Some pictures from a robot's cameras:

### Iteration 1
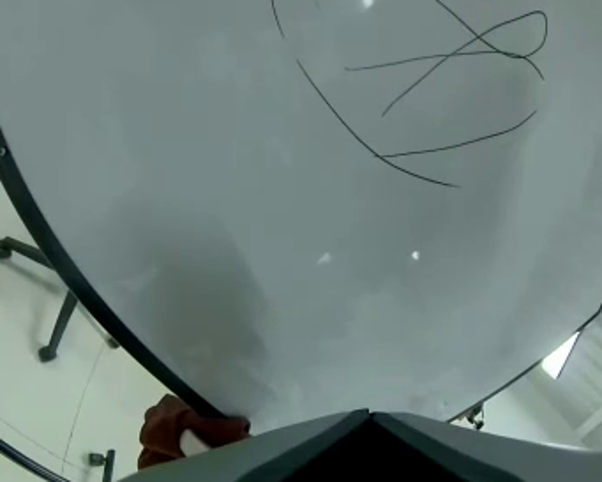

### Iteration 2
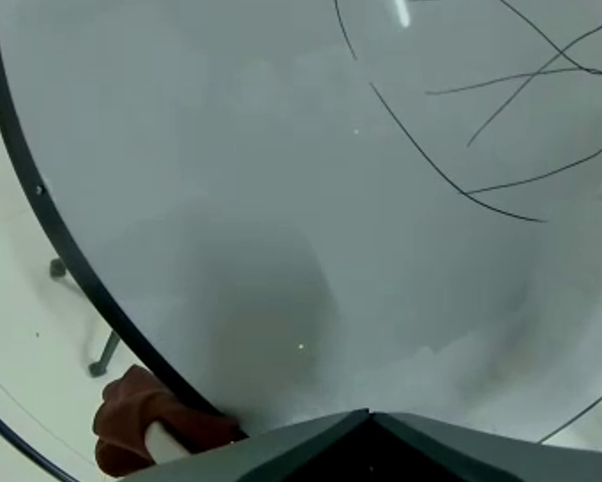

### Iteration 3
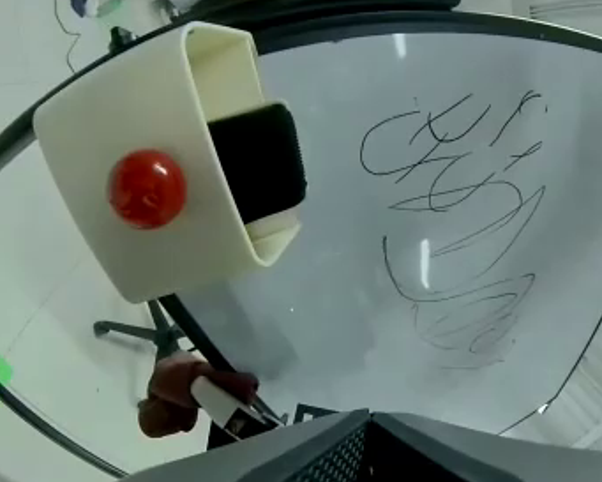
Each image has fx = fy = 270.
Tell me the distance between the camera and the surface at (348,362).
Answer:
33.1 cm
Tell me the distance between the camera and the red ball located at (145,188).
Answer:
9.8 cm
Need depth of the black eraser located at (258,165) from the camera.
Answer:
13.2 cm
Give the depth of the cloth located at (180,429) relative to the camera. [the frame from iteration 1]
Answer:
25.1 cm
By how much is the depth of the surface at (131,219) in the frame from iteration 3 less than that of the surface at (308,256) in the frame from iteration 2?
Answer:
7.1 cm
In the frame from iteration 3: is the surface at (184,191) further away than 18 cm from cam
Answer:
no
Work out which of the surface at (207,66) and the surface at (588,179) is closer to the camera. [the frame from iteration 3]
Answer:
the surface at (207,66)
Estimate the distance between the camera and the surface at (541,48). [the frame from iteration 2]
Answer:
11.2 cm
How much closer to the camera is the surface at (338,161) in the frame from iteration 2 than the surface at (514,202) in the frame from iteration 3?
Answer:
10.1 cm
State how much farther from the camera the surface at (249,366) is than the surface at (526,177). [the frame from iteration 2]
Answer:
6.2 cm
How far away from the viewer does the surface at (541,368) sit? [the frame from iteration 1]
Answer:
185.6 cm
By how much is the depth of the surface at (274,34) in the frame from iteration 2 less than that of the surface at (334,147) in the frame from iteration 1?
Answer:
6.3 cm
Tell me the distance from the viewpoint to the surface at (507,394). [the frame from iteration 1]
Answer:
191.9 cm
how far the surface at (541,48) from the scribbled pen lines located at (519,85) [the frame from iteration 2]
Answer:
3.5 cm
